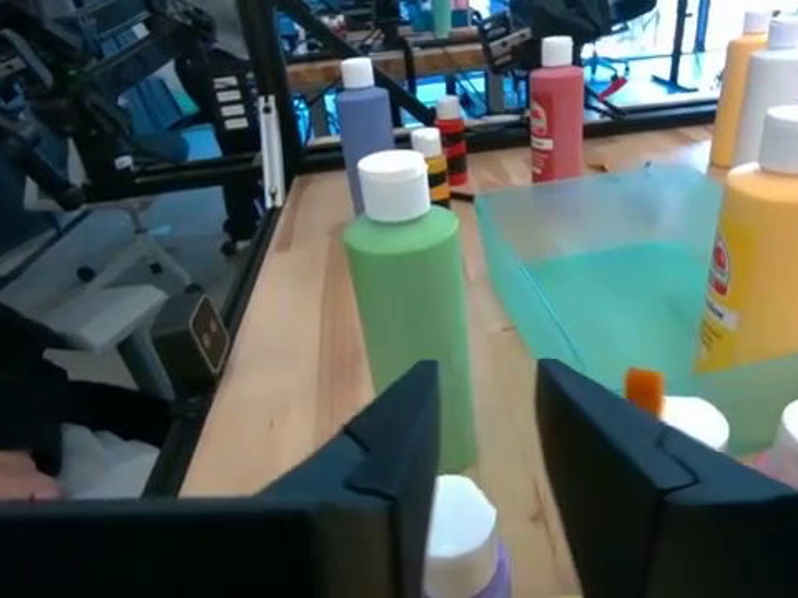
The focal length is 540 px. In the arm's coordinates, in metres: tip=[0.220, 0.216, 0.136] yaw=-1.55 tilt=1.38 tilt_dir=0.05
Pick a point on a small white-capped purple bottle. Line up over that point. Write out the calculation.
Small white-capped purple bottle: at (454, 532)
Spot straight below the gripper: below the image
Offset right in the image ≈ -0.017 m
Offset up in the image ≈ 0.005 m
Image right, in the arm's axes = (cos(yaw), sin(yaw)) = (cos(-1.55), sin(-1.55)) = (0.021, -1.000)
Image up, in the arm's axes = (-sin(yaw), cos(yaw)) = (1.000, 0.021)
Move = offset right · image right + offset up · image up = -0.017 · (0.021, -1.000) + 0.005 · (1.000, 0.021) = (0.005, 0.017) m
Goal = tip + move = (0.220, 0.216) + (0.005, 0.017) = (0.225, 0.233) m
Length of the move = √(0.005² + 0.017²) = 0.018 m
Lined up before moving (within 0.02 m)? 0.018 < 0.02, so yes
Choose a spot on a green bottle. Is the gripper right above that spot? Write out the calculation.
Green bottle: at (404, 308)
Spot straight below the gripper: below the image
Offset right in the image ≈ -0.036 m
Offset up in the image ≈ 0.107 m
Image right, in the arm's axes = (cos(yaw), sin(yaw)) = (cos(-1.55), sin(-1.55)) = (0.021, -1.000)
Image up, in the arm's axes = (-sin(yaw), cos(yaw)) = (1.000, 0.021)
Move = offset right · image right + offset up · image up = -0.036 · (0.021, -1.000) + 0.107 · (1.000, 0.021) = (0.106, 0.038) m
Goal = tip + move = (0.220, 0.216) + (0.106, 0.038) = (0.326, 0.254) m
Length of the move = √(0.106² + 0.038²) = 0.113 m
Lined up (within 0.02 m)? 0.113 ≥ 0.02, so no
